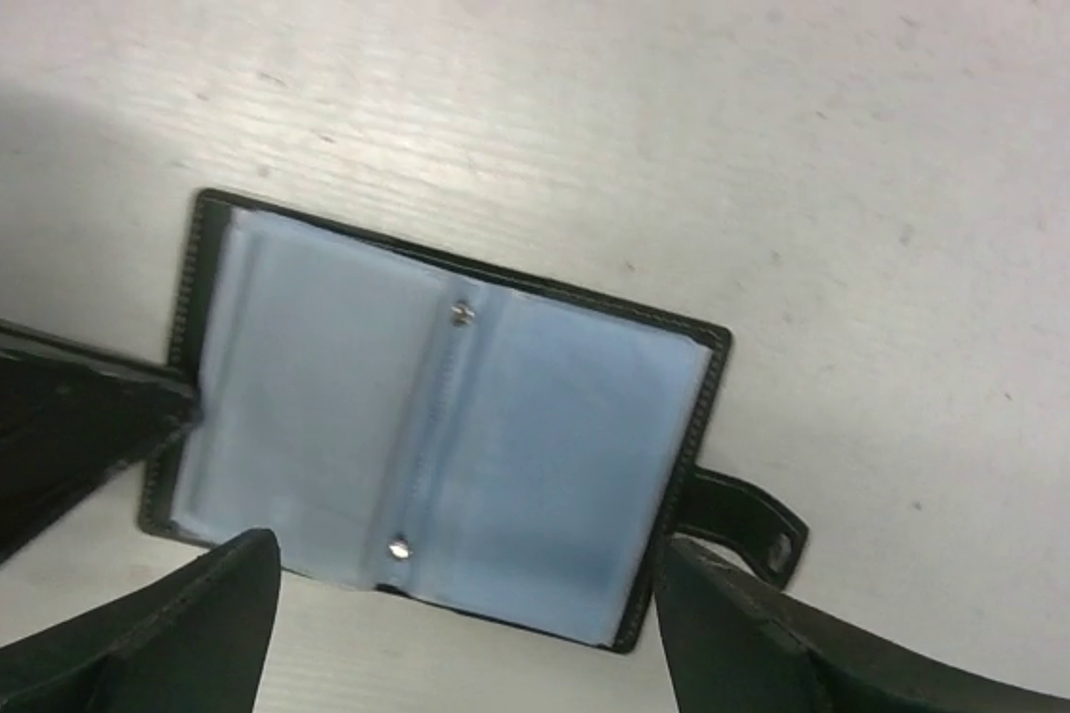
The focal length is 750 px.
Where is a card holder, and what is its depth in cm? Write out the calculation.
Pixel: (460, 435)
Opposite edges: (170, 358), (682, 497)
Size in pixels = √((682 - 170)² + (497 - 358)²) = 531 px
Real size ≈ 15.6 cm
Distance = focal length · real size / size in pixels = 750 · 15.6 / 531 = 22.0 cm
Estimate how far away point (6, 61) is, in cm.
20.2
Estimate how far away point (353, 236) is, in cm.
21.1
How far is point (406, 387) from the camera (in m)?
0.218
